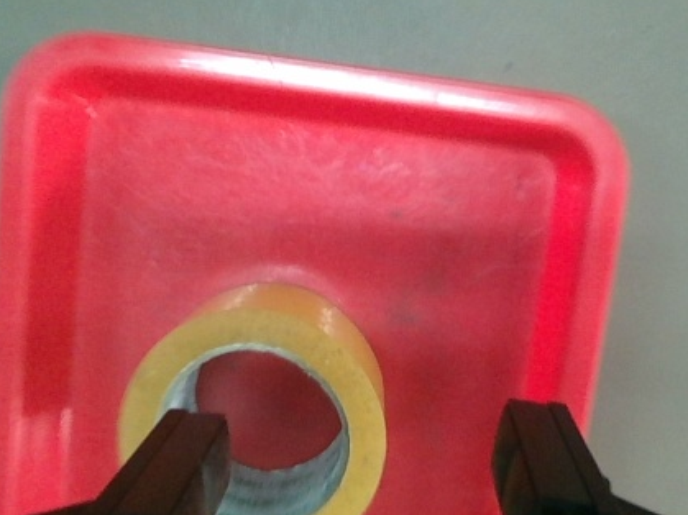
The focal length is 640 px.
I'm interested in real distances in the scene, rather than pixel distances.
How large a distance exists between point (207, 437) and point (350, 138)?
0.574ft

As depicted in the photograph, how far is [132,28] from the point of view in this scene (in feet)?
0.961

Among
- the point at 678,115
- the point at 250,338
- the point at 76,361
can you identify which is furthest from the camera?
the point at 76,361

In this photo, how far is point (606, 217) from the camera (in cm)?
26.7

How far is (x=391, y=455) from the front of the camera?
320 mm

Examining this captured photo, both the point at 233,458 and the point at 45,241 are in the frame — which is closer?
the point at 45,241

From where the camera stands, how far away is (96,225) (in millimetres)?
307

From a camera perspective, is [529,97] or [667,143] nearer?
[529,97]

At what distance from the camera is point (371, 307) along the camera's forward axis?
307 millimetres

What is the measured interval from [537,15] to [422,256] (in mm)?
125

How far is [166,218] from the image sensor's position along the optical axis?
30.5 centimetres

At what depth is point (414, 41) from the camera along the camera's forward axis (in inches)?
11.30

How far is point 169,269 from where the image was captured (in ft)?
1.014

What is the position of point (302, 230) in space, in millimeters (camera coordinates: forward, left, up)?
(303, 19, 13)

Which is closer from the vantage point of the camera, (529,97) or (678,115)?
(529,97)

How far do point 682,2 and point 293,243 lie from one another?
216 millimetres

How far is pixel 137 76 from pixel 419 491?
0.237 metres

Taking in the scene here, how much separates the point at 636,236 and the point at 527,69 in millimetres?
97

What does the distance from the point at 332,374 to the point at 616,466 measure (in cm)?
16.5

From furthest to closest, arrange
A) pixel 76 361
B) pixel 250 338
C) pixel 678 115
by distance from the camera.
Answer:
pixel 76 361 > pixel 678 115 > pixel 250 338

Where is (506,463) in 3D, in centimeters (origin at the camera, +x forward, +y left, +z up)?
(14.6, -3.8, -4.7)

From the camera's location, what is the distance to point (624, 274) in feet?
0.987

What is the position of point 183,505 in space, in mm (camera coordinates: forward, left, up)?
(129, 31, -48)
